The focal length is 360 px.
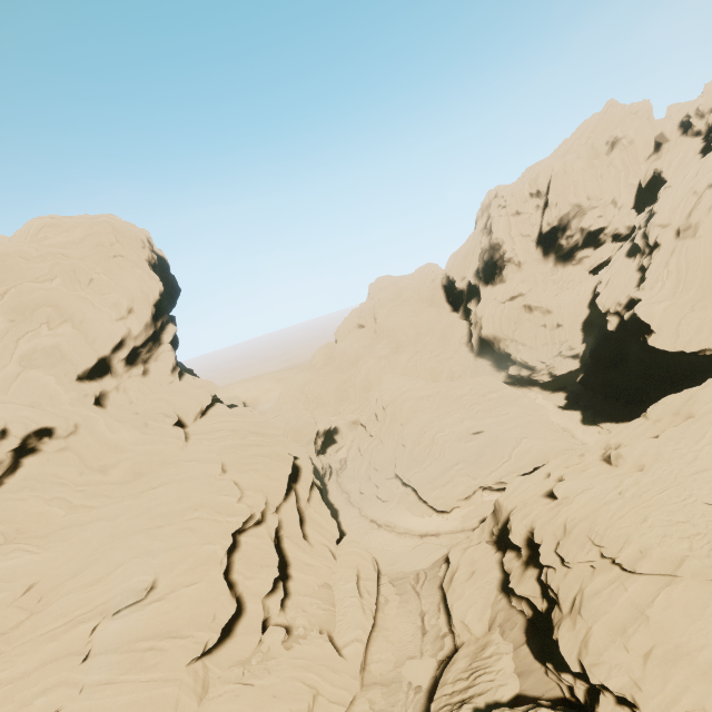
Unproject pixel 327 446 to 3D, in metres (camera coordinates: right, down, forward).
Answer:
(-5.16, 16.49, 64.75)

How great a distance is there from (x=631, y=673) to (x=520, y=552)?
11.4 meters

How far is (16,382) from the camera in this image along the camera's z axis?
86.1ft

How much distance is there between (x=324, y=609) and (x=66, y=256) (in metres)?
36.6

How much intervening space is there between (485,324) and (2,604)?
233 ft

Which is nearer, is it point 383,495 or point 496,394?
point 383,495

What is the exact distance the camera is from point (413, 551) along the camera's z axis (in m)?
39.1

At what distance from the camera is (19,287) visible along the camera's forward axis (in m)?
28.4

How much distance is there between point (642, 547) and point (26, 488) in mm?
36483

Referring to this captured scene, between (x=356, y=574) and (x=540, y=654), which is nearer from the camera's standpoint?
(x=540, y=654)

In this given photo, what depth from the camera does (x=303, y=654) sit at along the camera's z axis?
23031 millimetres

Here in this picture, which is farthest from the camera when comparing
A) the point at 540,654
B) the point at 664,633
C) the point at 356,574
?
the point at 356,574

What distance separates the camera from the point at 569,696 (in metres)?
16.3

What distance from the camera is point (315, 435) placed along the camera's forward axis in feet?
191

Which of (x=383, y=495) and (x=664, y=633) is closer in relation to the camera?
(x=664, y=633)

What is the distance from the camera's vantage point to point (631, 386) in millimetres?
52219

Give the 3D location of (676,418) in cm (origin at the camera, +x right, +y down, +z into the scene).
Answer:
(2355, 461, 2612)

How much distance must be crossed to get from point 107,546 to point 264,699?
13.1 metres

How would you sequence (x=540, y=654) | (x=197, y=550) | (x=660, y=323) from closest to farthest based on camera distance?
(x=540, y=654) < (x=197, y=550) < (x=660, y=323)

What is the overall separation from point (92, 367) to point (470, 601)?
33618mm

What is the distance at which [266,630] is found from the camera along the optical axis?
24.2 meters

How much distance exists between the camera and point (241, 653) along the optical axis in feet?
72.2

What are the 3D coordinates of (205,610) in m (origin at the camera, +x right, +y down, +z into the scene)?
(-8.93, 15.05, 21.08)
